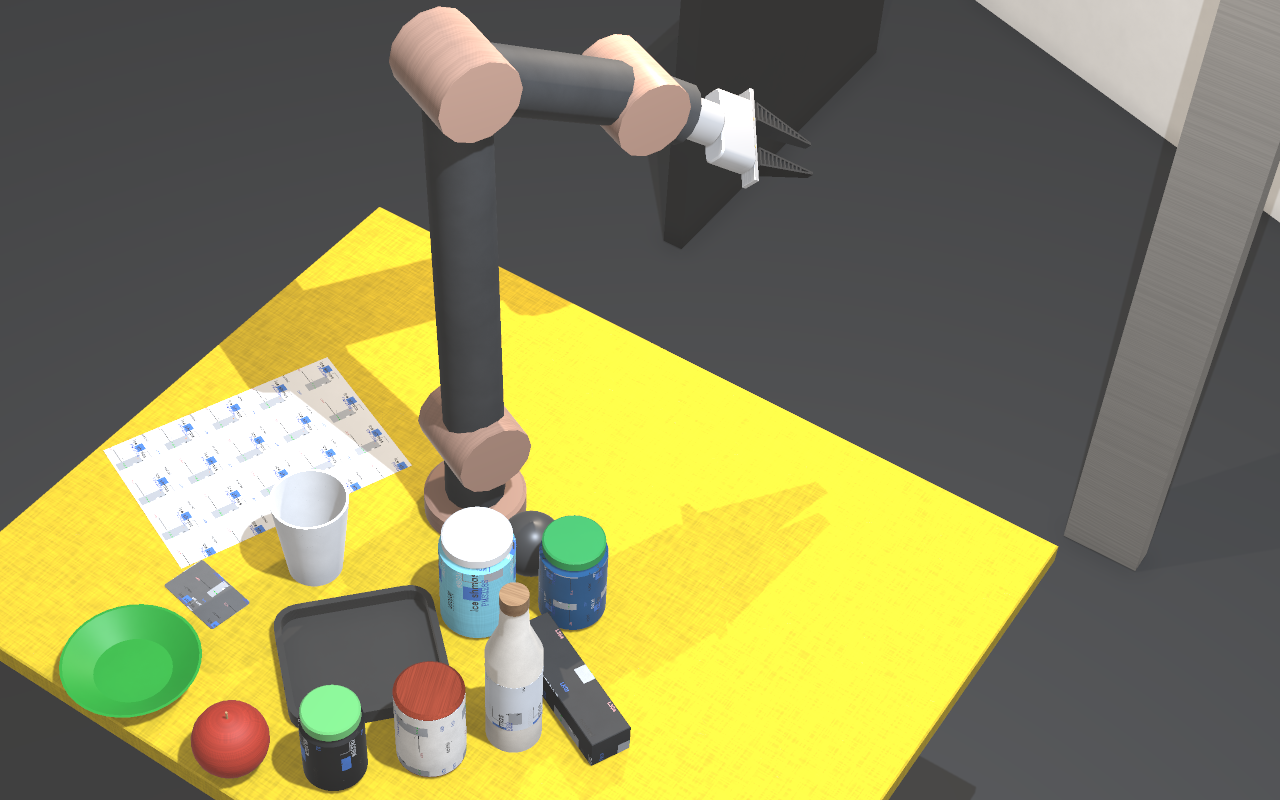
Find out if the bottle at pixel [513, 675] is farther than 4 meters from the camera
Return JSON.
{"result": false}
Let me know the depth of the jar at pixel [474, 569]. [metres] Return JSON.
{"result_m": 2.29}
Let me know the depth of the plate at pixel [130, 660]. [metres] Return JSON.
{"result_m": 2.33}
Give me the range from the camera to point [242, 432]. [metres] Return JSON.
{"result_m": 2.57}
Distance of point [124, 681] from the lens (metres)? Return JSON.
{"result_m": 2.31}
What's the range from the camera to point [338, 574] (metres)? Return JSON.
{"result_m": 2.42}
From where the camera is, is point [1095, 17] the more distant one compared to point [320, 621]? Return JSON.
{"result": true}
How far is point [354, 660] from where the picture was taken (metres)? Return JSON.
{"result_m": 2.34}
